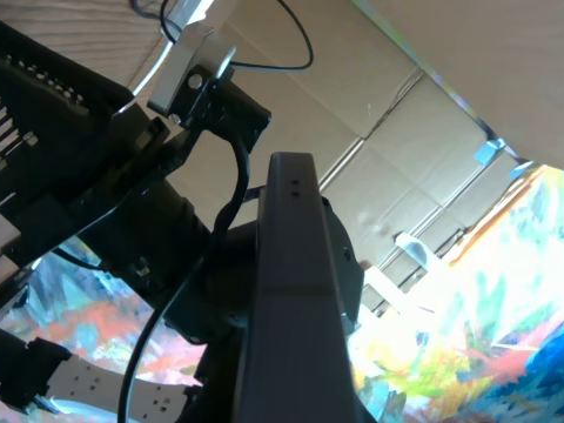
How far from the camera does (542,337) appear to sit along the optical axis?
1.261 meters

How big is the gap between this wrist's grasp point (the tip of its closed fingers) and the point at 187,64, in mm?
122

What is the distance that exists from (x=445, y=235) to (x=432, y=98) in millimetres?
392

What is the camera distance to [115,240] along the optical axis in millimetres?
192

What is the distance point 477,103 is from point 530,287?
2.136 feet

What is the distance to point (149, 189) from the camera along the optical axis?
19.5cm

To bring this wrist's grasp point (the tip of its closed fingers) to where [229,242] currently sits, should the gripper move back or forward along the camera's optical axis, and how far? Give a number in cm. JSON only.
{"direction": "forward", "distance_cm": 10.5}

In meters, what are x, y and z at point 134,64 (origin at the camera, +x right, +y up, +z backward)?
(-0.182, 0.181, -0.461)

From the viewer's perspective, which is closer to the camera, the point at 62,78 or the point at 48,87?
the point at 48,87

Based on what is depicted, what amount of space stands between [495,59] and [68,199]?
67.6 cm

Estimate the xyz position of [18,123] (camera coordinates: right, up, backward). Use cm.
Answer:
(-11.2, 3.7, -15.6)

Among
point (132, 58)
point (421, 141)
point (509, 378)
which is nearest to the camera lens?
point (132, 58)

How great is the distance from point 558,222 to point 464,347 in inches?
19.01

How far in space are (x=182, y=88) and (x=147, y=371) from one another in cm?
130.5

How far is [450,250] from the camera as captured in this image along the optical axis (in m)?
1.127

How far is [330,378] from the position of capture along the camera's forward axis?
6.2 centimetres

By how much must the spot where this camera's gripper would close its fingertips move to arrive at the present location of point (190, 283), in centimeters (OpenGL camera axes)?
(-4.6, -0.6, -11.7)

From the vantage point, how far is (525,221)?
1.097m

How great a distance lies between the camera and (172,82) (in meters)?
0.163

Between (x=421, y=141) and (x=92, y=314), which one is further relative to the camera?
(x=92, y=314)

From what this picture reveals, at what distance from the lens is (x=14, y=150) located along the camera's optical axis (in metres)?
0.161

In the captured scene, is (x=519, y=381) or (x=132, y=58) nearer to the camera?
(x=132, y=58)

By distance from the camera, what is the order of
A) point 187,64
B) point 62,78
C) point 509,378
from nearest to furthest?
point 187,64 < point 62,78 < point 509,378

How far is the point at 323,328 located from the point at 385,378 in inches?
55.23

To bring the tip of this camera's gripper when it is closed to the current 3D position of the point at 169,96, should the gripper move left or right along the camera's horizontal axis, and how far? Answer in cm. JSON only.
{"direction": "left", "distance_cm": 4.4}

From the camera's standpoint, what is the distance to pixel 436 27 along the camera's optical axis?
0.689m

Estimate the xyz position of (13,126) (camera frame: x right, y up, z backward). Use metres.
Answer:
(-0.118, 0.037, -0.162)
